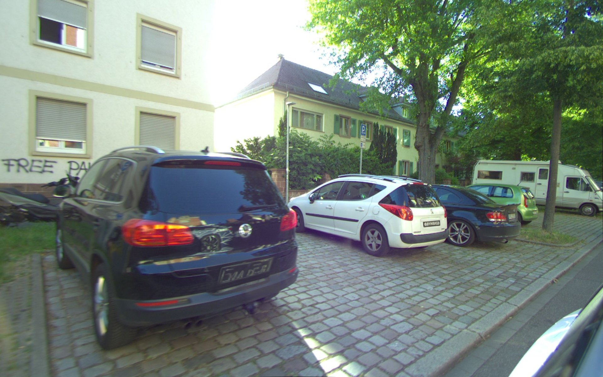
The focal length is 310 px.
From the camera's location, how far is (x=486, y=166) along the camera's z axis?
20.5 m

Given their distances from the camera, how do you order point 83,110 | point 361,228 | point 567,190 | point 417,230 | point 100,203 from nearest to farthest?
point 100,203
point 417,230
point 361,228
point 83,110
point 567,190

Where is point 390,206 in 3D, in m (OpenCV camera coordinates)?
(1.74, 0.39, 5.81)

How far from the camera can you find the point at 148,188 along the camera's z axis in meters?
2.43

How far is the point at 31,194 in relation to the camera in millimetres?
6991

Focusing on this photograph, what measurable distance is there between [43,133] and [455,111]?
1754 cm

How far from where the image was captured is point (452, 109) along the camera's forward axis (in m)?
16.6

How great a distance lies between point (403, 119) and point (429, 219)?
2373 cm

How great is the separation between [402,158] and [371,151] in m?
9.63

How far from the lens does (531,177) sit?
789 inches

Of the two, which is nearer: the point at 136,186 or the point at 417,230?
the point at 136,186

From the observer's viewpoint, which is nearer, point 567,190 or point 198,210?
point 198,210

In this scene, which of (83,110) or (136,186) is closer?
(136,186)

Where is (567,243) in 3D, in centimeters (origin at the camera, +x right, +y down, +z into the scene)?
(679, 142, 783)

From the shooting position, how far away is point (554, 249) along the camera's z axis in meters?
7.29

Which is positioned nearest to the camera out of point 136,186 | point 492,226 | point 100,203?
point 136,186

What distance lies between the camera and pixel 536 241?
8.11m

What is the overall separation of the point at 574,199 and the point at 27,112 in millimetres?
24631

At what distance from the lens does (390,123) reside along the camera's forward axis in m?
27.1

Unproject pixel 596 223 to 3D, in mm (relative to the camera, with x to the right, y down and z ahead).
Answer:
(12231, 1512, 12747)

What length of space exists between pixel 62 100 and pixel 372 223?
9.71m

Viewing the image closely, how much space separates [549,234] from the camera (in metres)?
8.63

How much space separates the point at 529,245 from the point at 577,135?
1743 centimetres
